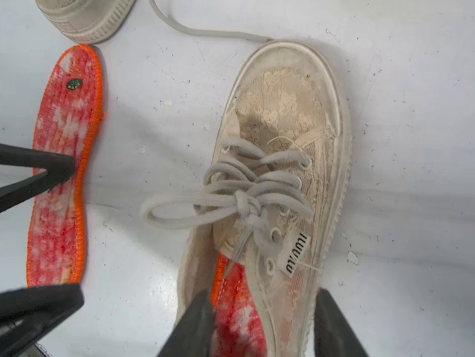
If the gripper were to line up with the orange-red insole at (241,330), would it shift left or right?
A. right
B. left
B
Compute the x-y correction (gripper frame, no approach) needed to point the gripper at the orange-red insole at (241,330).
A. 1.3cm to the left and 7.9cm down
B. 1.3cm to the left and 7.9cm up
A
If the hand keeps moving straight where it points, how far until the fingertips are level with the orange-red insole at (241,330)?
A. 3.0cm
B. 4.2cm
B
